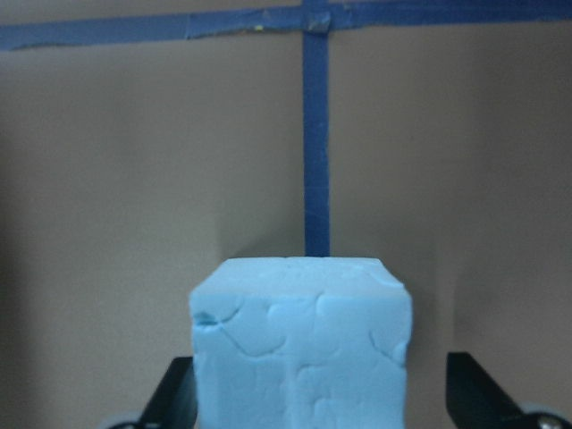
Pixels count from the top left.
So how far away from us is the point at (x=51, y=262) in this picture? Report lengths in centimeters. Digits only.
17.5
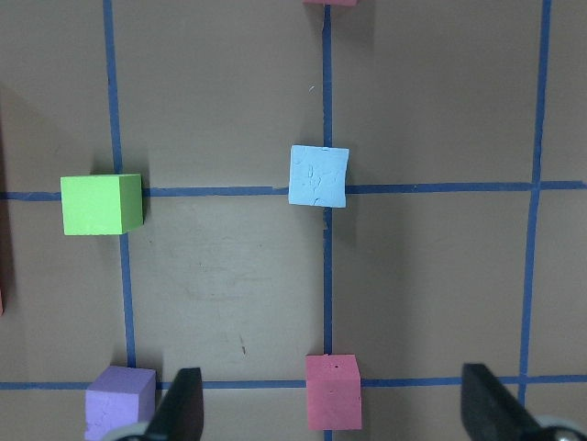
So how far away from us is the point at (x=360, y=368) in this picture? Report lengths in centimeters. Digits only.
52.2
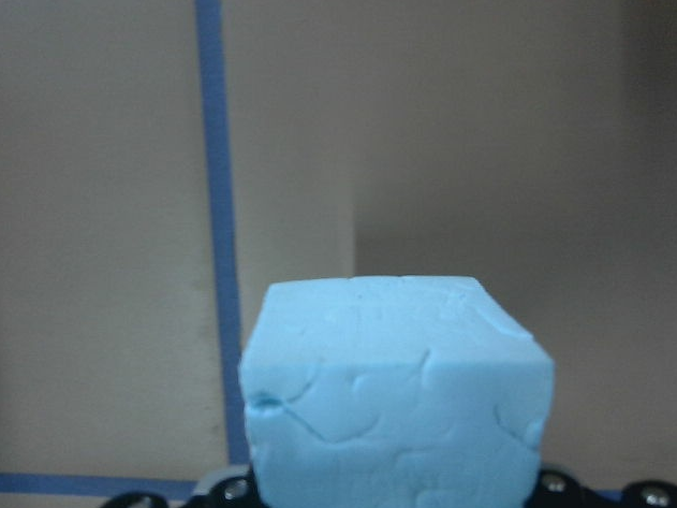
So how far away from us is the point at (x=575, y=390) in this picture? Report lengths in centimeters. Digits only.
19.5
